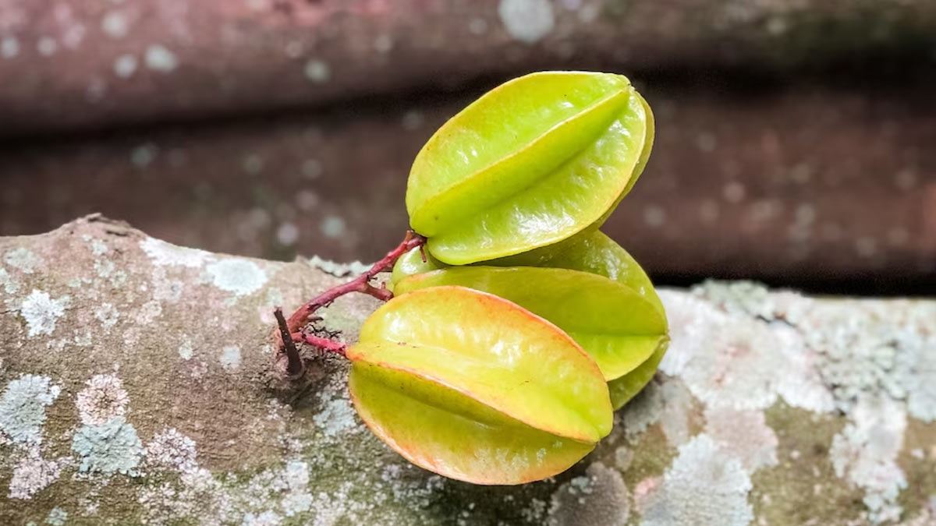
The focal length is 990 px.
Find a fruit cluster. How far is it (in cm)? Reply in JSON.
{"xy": [514, 285], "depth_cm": 25.9}
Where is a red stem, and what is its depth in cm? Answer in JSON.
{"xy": [335, 294], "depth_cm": 25.4}
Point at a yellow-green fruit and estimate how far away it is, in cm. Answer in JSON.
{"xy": [571, 299], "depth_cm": 26.4}
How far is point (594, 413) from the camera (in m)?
0.246
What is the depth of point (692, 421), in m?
0.295
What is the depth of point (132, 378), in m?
0.255
